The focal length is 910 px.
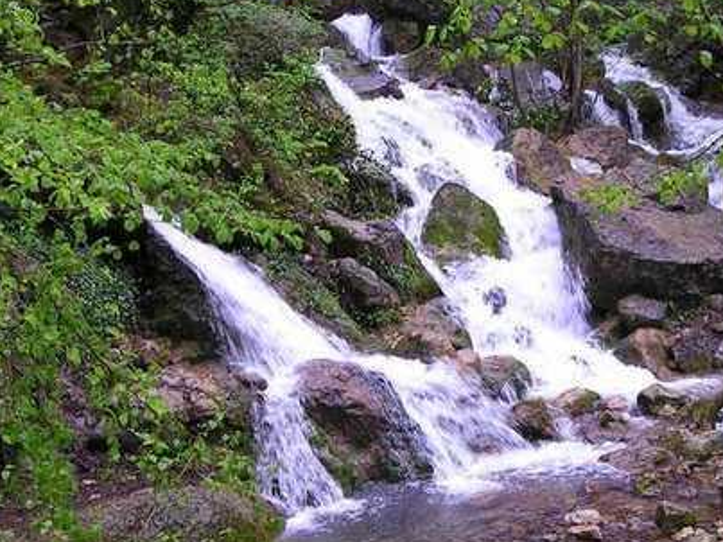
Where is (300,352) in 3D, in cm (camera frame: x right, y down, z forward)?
(-76, 102, 1138)

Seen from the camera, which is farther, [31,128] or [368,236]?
[368,236]

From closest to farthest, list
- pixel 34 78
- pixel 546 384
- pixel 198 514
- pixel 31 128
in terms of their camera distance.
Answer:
pixel 31 128
pixel 198 514
pixel 34 78
pixel 546 384

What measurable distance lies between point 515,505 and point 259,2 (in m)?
9.28

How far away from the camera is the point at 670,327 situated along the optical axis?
14711 millimetres

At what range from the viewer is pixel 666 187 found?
181 inches

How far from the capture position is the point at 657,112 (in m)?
22.3

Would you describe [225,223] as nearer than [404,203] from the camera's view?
Yes

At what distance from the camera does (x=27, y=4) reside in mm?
4875

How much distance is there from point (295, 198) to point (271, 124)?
117cm

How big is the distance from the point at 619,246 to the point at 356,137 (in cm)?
506

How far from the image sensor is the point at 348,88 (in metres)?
19.6

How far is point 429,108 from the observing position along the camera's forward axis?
2025 centimetres

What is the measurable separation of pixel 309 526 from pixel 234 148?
6.42m

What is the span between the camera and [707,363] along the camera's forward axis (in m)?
13.8

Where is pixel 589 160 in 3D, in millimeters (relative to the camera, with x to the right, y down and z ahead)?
(5056, -2446, 20109)

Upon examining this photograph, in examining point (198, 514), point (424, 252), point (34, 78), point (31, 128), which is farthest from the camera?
point (424, 252)

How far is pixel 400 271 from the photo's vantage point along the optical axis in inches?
565

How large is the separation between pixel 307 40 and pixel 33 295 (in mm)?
13429

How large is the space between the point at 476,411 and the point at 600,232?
17.7ft

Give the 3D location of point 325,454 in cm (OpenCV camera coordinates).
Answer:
(-39, 201, 997)

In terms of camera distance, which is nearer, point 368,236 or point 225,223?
point 225,223

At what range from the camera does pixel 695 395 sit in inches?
487
